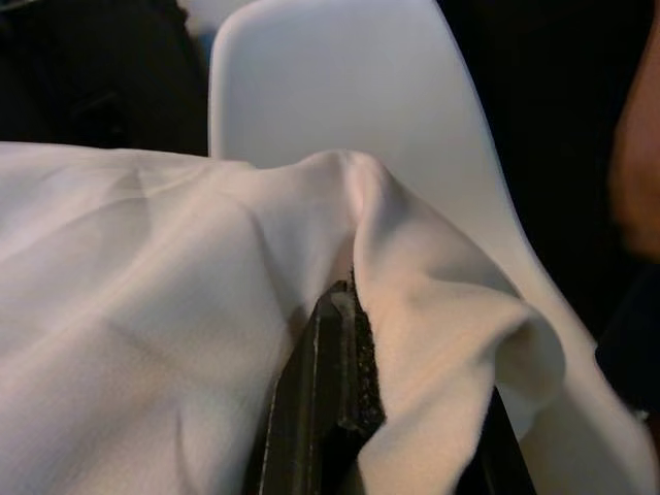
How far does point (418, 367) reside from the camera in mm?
64

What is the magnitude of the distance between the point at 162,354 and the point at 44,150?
10.6 cm

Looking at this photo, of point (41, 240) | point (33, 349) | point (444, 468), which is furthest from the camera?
point (41, 240)

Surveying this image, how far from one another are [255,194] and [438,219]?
0.053m

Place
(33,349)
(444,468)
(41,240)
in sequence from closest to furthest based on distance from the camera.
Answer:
(444,468) < (33,349) < (41,240)

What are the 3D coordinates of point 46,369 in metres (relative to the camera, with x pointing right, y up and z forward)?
(-0.046, -0.021, 0.068)

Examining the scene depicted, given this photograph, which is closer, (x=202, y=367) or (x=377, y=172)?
(x=202, y=367)

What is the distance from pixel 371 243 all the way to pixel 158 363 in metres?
0.051

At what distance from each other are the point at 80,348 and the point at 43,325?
2.4 centimetres

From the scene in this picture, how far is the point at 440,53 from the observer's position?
0.452 meters

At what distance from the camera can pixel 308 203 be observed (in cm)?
11.9

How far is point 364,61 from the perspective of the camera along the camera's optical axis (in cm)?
46.4

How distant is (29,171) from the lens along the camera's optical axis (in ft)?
0.436

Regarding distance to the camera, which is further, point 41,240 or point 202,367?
point 41,240

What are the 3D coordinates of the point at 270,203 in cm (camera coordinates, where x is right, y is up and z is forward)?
(-1.6, 1.1, 11.5)

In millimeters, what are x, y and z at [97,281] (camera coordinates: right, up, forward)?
(-54, -9, 97)

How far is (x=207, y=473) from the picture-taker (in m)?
0.061

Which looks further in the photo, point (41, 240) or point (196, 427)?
point (41, 240)

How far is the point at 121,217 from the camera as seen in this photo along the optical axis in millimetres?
118

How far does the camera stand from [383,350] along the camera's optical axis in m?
0.069

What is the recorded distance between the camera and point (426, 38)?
45.1cm

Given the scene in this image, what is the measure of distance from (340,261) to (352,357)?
0.040 m
